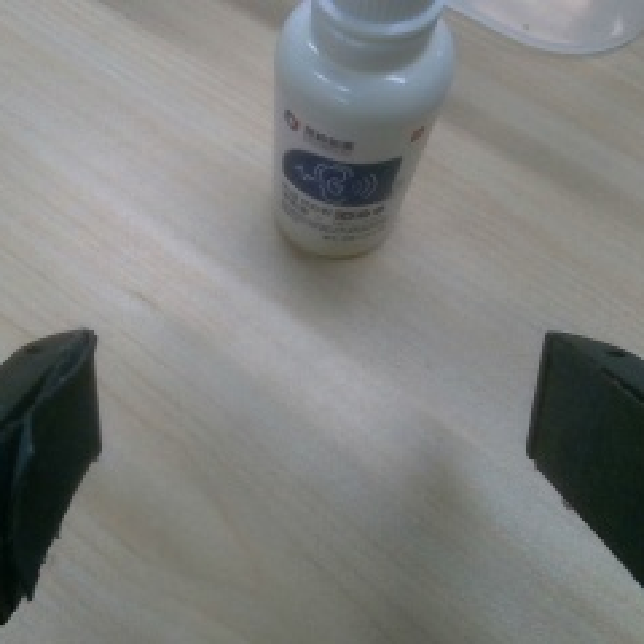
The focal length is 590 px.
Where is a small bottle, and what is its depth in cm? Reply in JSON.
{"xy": [360, 127], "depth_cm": 9.5}
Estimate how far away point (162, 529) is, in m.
0.12
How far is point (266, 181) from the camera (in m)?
0.15
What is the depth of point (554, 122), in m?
0.15
